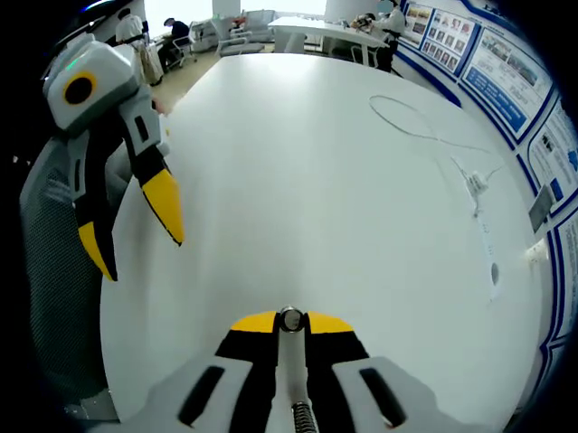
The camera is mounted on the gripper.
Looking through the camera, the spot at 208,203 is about eight inches away.
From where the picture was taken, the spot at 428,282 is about six inches away.
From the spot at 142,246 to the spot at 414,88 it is thirty-two inches.
